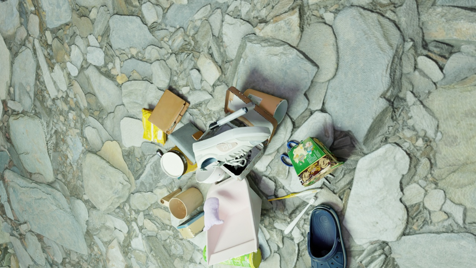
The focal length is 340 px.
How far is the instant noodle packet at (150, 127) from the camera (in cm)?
126.7
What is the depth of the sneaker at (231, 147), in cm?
92.6
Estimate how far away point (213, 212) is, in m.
1.095
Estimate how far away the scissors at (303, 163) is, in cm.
100.6
